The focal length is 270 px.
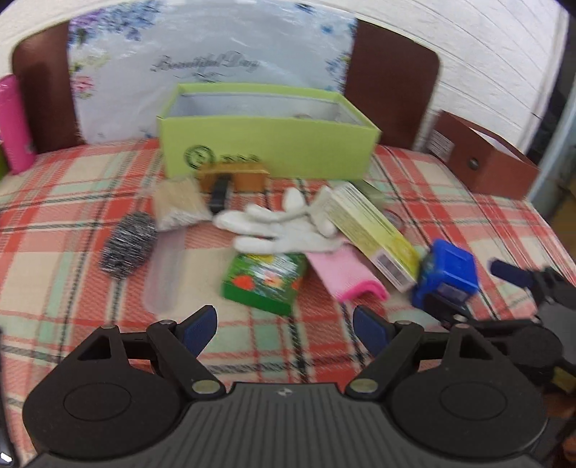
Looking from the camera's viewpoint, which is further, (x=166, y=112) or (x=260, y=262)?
(x=166, y=112)

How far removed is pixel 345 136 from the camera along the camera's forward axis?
1.028ft

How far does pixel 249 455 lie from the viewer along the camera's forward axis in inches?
1.55

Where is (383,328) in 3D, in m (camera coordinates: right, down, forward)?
(0.043, 0.037, 0.107)

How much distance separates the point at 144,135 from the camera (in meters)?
0.405

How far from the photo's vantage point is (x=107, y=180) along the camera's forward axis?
301 millimetres

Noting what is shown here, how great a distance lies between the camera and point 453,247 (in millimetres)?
235

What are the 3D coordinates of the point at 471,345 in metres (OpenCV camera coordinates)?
(0.066, 0.036, 0.072)

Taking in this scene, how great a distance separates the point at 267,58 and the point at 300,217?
11.16 inches

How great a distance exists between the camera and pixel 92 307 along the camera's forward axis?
18.7 centimetres

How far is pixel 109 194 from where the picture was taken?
11.14 inches

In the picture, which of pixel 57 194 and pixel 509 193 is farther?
pixel 509 193

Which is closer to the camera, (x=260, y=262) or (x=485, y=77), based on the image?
(x=260, y=262)

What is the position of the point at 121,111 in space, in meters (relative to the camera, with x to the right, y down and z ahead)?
(-0.282, -0.229, 0.358)

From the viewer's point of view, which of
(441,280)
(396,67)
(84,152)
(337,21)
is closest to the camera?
(441,280)

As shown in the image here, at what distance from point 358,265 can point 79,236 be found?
297 millimetres

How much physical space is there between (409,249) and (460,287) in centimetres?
7.4

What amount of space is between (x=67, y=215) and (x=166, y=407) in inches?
12.53

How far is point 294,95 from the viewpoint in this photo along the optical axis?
1.321 ft

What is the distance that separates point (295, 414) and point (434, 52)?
60.1 centimetres

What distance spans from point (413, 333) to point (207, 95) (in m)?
0.434

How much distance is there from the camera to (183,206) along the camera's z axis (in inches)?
10.18

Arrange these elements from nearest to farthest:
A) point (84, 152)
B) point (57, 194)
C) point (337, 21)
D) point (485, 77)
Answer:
point (57, 194), point (337, 21), point (84, 152), point (485, 77)
